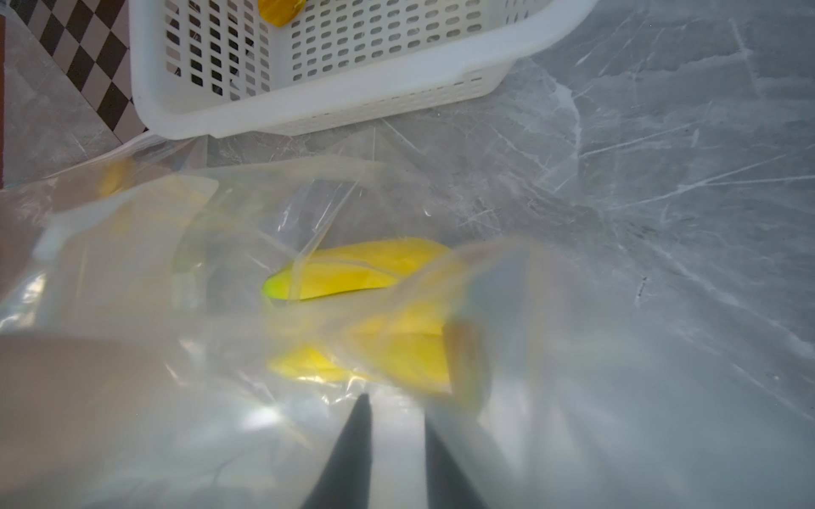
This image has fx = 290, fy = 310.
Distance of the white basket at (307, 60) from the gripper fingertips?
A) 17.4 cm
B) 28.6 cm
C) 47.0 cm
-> B
